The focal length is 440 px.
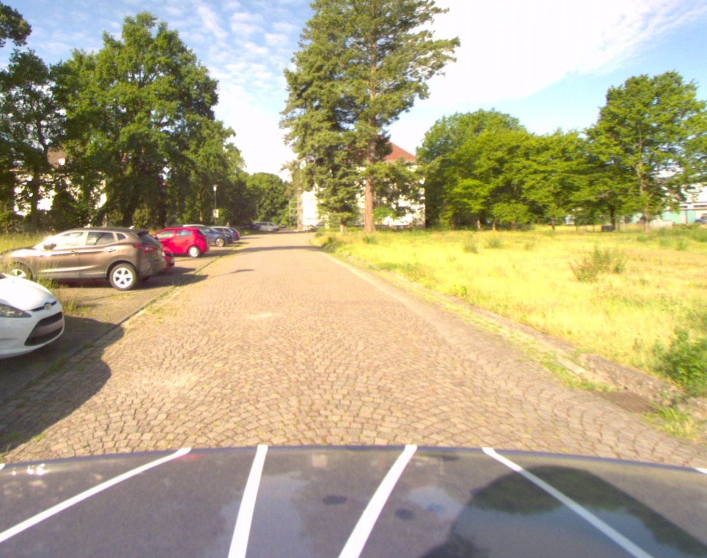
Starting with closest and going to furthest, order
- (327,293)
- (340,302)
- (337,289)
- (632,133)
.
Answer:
1. (340,302)
2. (327,293)
3. (337,289)
4. (632,133)

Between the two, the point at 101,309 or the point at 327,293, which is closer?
the point at 101,309

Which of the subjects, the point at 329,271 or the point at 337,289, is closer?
the point at 337,289

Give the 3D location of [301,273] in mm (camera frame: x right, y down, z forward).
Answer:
(-1824, -173, 14476)

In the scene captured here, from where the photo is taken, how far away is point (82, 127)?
33.4 m

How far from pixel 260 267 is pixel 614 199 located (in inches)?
1235

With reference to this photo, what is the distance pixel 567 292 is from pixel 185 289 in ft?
30.1

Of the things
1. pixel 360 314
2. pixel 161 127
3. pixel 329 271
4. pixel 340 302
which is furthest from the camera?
pixel 161 127

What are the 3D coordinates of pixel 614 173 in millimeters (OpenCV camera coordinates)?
(18075, -7760, 35470)

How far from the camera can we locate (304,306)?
355 inches

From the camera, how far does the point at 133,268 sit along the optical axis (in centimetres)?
1008

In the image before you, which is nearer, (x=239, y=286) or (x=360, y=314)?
(x=360, y=314)

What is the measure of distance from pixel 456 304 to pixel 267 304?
3.77m

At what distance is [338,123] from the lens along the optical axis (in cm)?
4309

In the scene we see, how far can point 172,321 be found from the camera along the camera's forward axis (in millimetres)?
7604

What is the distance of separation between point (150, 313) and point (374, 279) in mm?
7125

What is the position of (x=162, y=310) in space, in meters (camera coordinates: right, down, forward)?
(-4.04, 0.69, 8.76)

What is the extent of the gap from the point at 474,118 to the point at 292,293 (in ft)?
205

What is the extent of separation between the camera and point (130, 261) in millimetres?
9976

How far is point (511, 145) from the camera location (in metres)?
47.2

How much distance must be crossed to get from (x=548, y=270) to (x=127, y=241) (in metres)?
12.7

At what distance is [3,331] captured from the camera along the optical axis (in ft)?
13.9

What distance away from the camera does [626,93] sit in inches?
1411
